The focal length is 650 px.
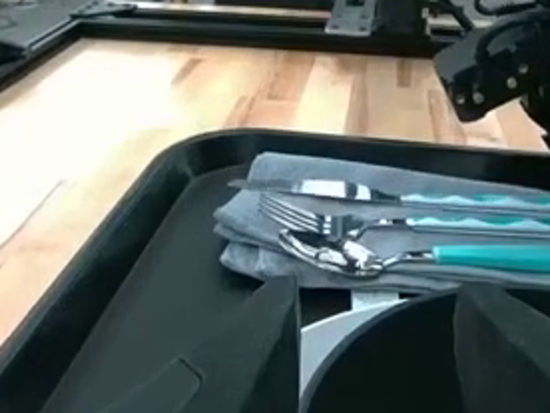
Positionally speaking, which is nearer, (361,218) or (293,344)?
(293,344)

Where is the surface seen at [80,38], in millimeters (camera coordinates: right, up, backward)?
(-224, 195, -762)

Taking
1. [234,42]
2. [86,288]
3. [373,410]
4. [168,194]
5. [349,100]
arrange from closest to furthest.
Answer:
[373,410] → [86,288] → [168,194] → [349,100] → [234,42]

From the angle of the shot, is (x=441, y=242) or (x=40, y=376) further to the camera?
(x=441, y=242)

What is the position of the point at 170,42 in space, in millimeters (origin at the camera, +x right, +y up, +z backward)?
(-119, 189, -752)

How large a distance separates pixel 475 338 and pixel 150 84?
0.582 metres

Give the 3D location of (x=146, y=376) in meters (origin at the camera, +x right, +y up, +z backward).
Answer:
(-0.059, -0.078, -0.304)

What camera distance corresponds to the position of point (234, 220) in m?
0.385

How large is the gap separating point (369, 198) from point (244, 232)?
0.081m

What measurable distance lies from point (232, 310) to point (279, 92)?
322 mm

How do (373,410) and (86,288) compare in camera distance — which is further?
(86,288)

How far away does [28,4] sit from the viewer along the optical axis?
369.7cm

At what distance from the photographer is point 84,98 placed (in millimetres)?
605

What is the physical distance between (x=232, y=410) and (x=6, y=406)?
0.780 ft

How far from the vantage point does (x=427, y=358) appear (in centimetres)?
27.9

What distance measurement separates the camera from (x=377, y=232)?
37.5 centimetres

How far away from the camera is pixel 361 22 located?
74.8 cm

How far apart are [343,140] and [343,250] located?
0.146 m

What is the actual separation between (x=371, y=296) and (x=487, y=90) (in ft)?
0.406

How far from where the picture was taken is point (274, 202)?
1.322 feet

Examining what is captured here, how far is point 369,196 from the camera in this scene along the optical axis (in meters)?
0.398

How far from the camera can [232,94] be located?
0.613m

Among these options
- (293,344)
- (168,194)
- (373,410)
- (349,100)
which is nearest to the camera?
(293,344)
